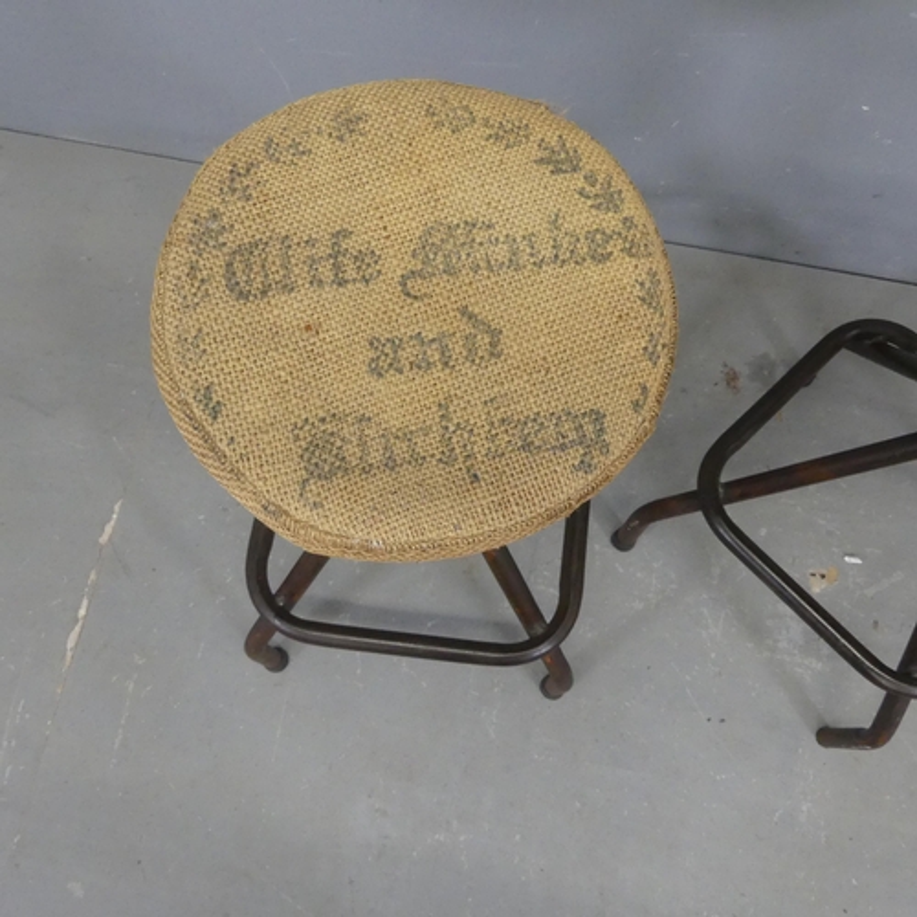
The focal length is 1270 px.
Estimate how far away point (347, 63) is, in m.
1.375
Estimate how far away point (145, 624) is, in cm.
139.5
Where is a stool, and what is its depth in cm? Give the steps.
Location: (411, 345)
Edges: (395, 81), (433, 653)
Size in the image = √((433 - 395)² + (653 - 81)²) = 573 px
Real size ≈ 43.0 cm
Distance from the camera = focal length × real size / size in the image = 1270 × 43.0 / 573 = 95.3 cm
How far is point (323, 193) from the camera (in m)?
0.964
